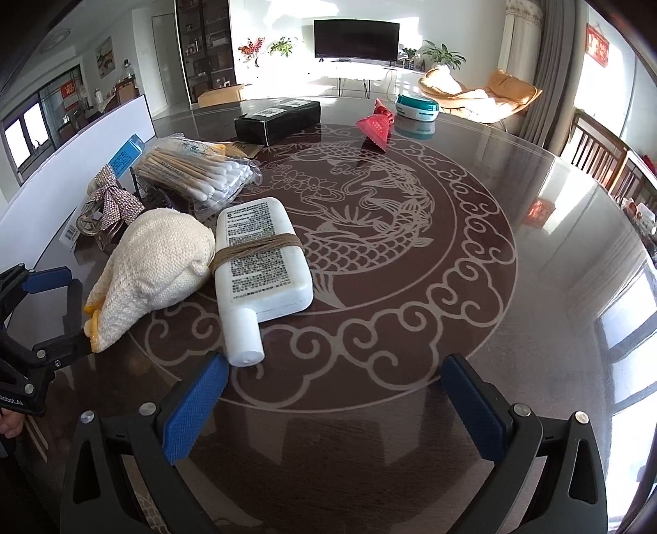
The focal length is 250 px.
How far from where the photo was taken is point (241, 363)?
0.107m

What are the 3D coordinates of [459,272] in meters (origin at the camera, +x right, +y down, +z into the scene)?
(0.081, -0.006, 0.147)

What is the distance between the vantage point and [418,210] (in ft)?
0.599

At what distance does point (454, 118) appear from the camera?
0.367 meters

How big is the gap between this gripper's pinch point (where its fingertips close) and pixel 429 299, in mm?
60

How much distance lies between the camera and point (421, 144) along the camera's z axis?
0.866ft

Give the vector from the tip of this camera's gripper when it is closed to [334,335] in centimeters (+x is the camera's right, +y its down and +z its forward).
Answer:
(-0.1, -1.0, -0.5)

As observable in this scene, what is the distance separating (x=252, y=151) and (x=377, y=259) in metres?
0.197

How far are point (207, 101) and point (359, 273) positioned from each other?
3179 mm

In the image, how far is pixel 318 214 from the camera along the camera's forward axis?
0.585 feet

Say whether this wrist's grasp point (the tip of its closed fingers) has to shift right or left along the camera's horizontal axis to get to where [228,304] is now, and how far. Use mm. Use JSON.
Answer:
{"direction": "left", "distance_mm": 50}

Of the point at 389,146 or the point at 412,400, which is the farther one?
the point at 389,146

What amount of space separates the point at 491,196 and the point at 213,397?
0.271 meters

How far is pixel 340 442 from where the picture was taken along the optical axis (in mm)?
94

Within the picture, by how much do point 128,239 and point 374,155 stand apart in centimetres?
23.1

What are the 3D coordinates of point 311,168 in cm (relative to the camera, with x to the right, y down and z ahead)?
(-2.1, -10.6, 21.9)

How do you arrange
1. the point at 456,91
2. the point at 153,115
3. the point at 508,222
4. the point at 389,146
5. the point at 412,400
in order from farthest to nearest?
1. the point at 153,115
2. the point at 456,91
3. the point at 389,146
4. the point at 508,222
5. the point at 412,400

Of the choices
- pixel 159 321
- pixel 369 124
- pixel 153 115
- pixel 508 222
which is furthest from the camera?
pixel 153 115

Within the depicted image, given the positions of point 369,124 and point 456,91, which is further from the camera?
point 456,91

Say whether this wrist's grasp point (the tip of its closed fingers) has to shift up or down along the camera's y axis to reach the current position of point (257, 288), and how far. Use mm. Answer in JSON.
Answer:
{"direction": "up", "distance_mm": 33}

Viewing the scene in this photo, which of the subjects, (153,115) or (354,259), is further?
(153,115)

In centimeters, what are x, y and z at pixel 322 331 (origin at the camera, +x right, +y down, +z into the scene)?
(-0.5, 2.5, 12.5)

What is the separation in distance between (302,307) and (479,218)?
16.2 cm

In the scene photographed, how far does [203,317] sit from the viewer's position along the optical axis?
0.129 m

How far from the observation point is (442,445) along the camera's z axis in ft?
0.295

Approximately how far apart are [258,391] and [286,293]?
0.048 meters

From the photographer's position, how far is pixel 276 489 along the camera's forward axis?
8.0 cm
